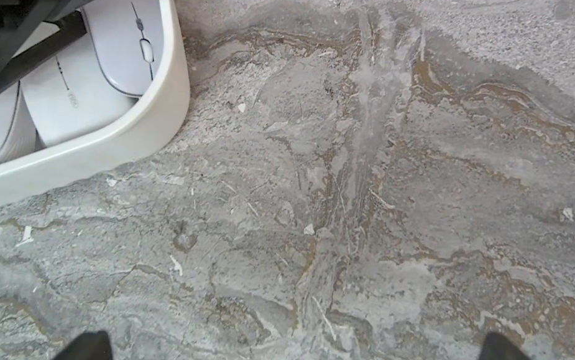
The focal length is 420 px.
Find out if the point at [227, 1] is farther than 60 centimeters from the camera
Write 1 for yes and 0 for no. 0
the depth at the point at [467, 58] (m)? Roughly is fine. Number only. 0.27
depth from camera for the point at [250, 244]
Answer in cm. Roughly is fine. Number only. 26
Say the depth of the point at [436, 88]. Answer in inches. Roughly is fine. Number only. 10
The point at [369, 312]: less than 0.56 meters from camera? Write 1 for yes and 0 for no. 1
